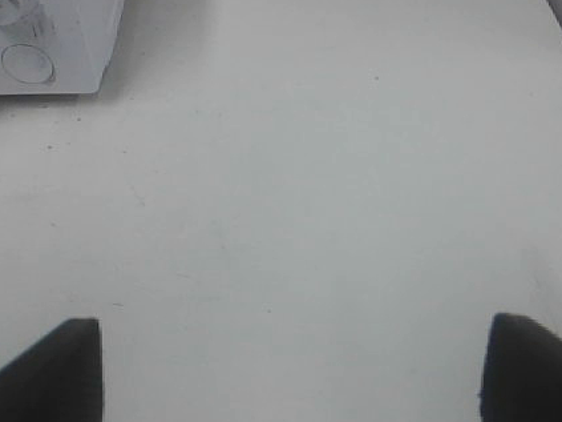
To bring the white round push button at (25, 63) to the middle of the view, should the image content be dragged right or left? Right.
If air were blown at the white round push button at (25, 63) from the outside inward toward the photo's middle, which way would the white round push button at (25, 63) be pushed, left or right? Right.
